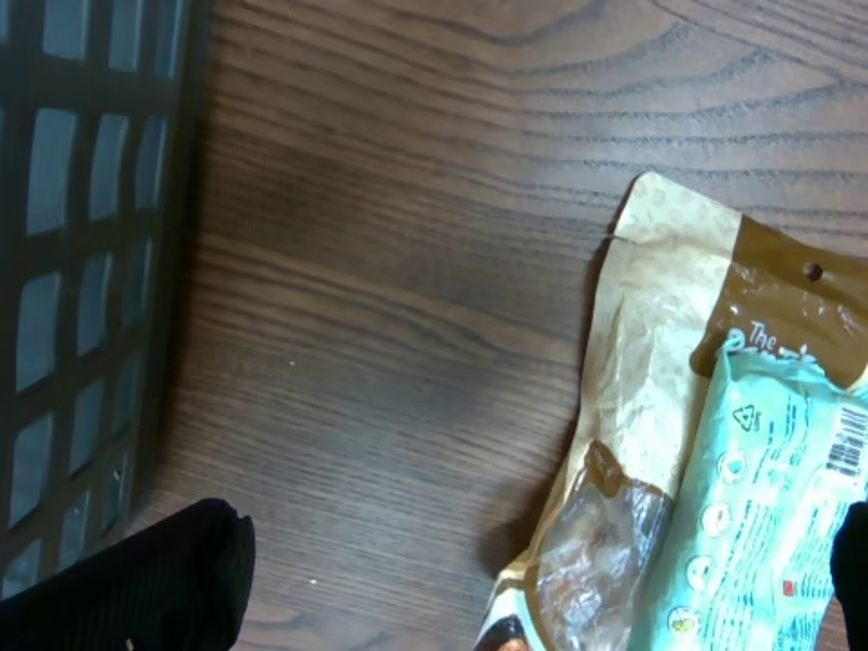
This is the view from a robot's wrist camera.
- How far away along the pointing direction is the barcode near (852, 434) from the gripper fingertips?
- approx. 4.1 inches
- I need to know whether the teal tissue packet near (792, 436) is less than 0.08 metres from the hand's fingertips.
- nope
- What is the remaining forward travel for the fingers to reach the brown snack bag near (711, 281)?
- approx. 5.1 inches
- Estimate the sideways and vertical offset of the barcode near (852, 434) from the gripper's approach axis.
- right: 4.8 inches / down: 2.3 inches
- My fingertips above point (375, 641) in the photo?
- yep
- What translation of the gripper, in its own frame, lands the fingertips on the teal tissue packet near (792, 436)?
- right: 3.7 inches / down: 2.1 inches / forward: 3.8 inches
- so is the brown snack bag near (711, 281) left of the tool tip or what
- nope
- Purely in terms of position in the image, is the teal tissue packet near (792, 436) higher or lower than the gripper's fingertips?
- higher
